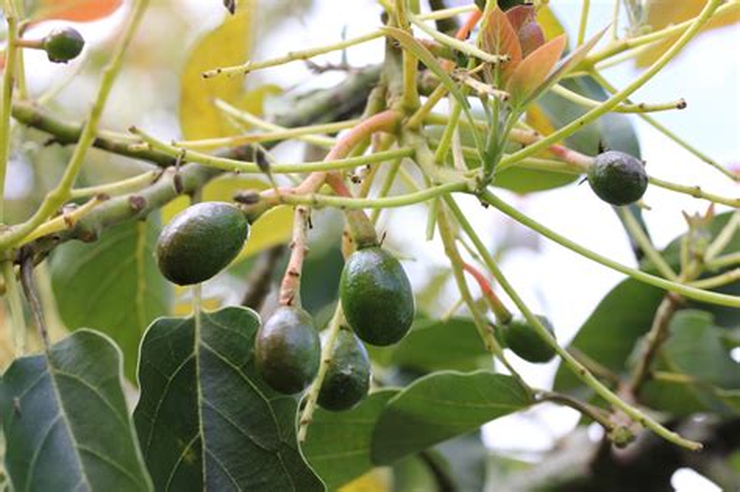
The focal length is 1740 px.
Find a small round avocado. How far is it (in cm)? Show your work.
Pixel: (377, 297)
Endpoints: (364, 249), (389, 344)
Apparent size = √((389 - 364)² + (344 - 249)²) = 98 px
Actual size ≈ 2.9 cm
Distance from the camera = focal length · actual size / apparent size = 1740 · 2.9 / 98 = 51.5 cm
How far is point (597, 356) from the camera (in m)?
0.781
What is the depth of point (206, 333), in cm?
57.1
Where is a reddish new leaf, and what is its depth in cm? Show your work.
Pixel: (534, 72)
Endpoints: (511, 102), (564, 35)
Apparent size = √((564 - 511)² + (102 - 35)²) = 85 px
Actual size ≈ 2.5 cm
Distance from the camera = focal length · actual size / apparent size = 1740 · 2.5 / 85 = 51.2 cm
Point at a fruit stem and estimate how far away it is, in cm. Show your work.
Pixel: (558, 347)
Endpoints: (448, 197), (695, 450)
Apparent size = √((695 - 448)² + (450 - 197)²) = 354 px
Actual size ≈ 11.2 cm
Distance from the camera = focal length · actual size / apparent size = 1740 · 11.2 / 354 = 55.1 cm
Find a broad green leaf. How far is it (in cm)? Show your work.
Pixel: (444, 411)
Endpoints: (373, 438), (519, 383)
Apparent size = √((519 - 373)² + (438 - 383)²) = 156 px
Actual size ≈ 5.8 cm
Distance from the camera = focal length · actual size / apparent size = 1740 · 5.8 / 156 = 64.7 cm
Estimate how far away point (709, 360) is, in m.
0.749
